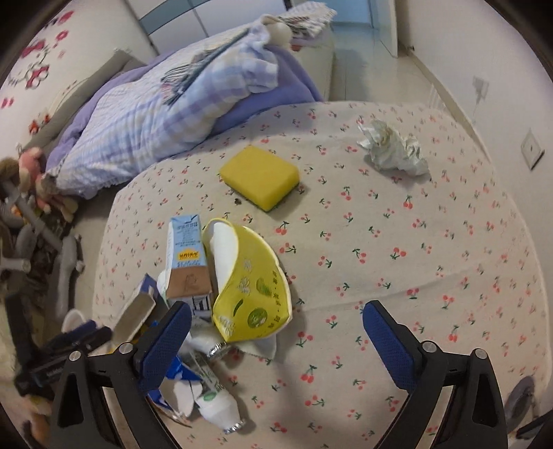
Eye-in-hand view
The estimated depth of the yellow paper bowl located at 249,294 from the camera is 14.4 cm.
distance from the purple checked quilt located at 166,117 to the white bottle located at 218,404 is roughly 41.5 cm
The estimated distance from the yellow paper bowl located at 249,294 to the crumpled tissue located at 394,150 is 20.9 cm.
